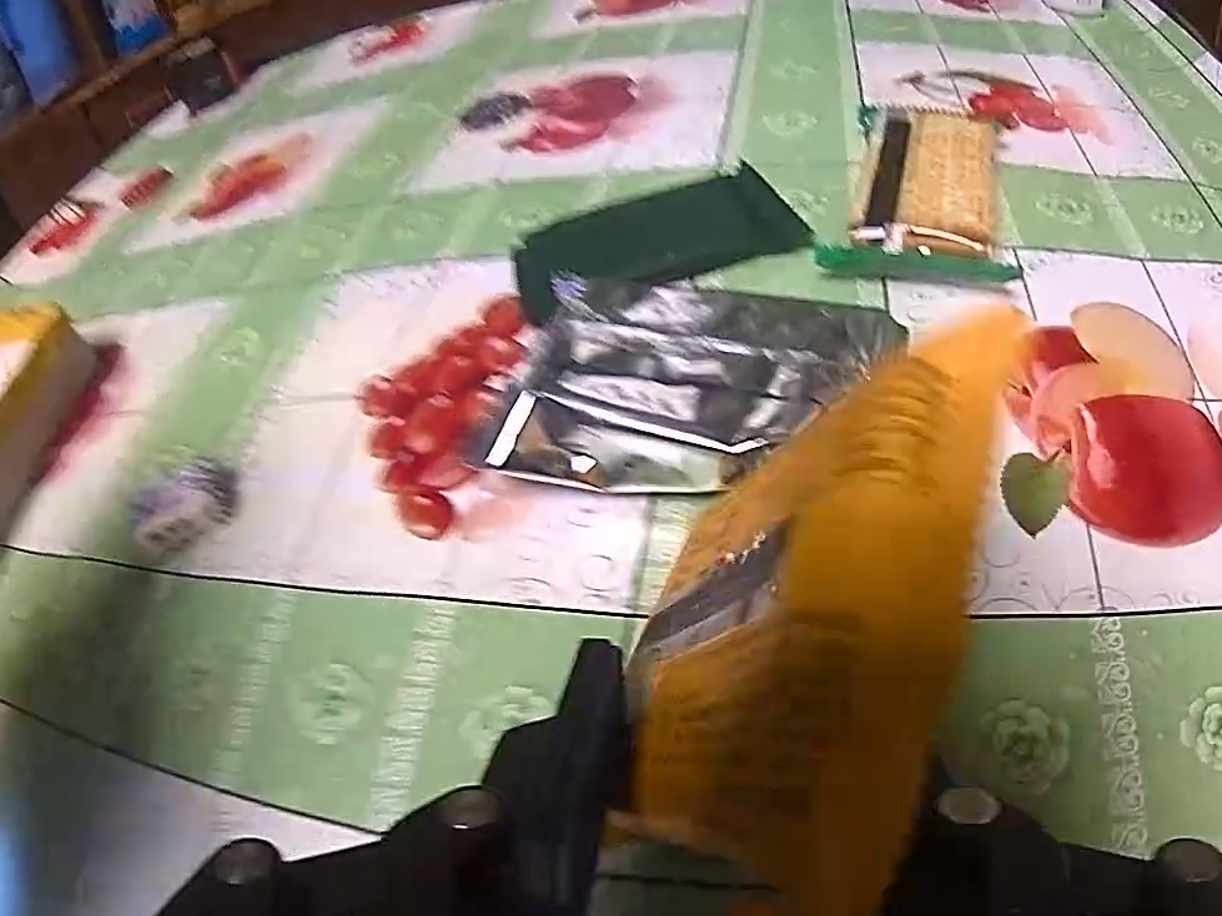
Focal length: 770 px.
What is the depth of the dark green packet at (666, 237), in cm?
26.3
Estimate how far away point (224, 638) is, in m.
0.174
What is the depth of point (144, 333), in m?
0.278
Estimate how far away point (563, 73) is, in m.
0.379
